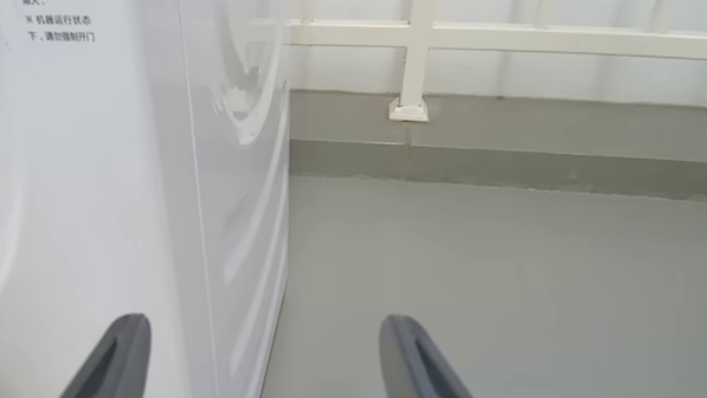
The distance from the camera to point (566, 308) is 74.3 cm.
Point (696, 289) is at a depth of 78.7 cm.
The depth of point (347, 0) is 93.0 cm.
